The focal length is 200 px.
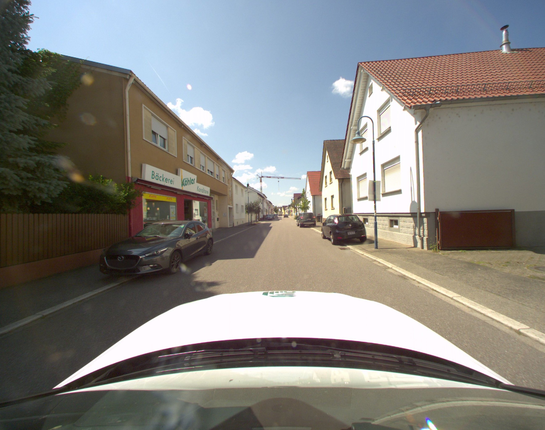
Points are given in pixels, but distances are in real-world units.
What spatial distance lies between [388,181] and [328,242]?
4.25m

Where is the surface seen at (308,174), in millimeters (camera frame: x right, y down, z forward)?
(6467, -7855, 41125)

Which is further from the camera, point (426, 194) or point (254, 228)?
point (254, 228)

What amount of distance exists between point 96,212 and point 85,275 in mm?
2578

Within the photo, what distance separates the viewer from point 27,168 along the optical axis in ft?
14.4

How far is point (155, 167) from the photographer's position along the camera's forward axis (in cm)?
1061

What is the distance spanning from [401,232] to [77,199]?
1225cm

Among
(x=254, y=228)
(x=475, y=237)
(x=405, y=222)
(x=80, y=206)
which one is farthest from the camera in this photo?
(x=254, y=228)

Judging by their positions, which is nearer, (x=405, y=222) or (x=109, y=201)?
(x=109, y=201)

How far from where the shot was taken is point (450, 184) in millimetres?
7346

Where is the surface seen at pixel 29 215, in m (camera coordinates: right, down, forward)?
(-6.18, 0.04, 5.10)

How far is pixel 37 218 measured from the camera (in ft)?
17.3

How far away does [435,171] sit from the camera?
290 inches

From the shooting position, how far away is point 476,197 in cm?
727

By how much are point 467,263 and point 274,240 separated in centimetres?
825

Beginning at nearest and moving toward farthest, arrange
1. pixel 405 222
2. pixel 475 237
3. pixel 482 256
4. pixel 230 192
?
pixel 482 256, pixel 475 237, pixel 405 222, pixel 230 192

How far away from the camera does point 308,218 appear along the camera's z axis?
877 inches

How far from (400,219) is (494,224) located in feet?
9.39

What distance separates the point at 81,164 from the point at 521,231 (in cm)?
1701

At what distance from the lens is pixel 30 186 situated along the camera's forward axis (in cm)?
438

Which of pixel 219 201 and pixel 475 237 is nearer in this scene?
pixel 475 237

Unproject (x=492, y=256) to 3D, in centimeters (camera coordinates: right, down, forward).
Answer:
(645, 126, 608)

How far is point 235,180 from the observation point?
2886cm
